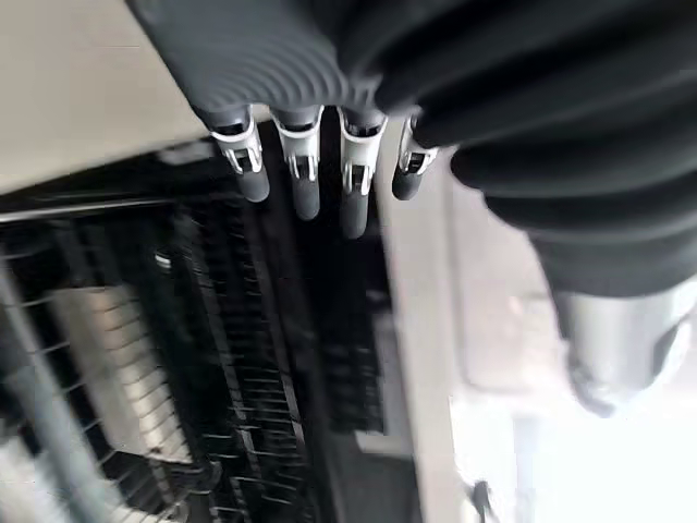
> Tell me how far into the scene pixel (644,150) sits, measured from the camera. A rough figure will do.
3 in
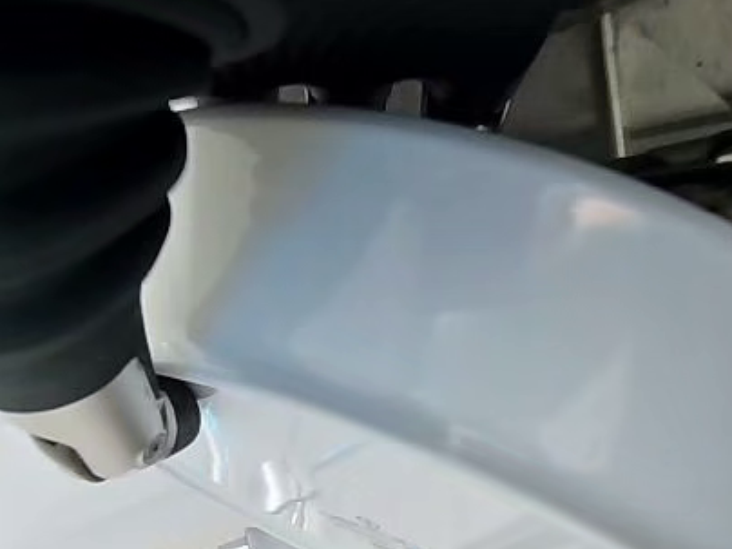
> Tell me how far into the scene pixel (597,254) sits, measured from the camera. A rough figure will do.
4 in
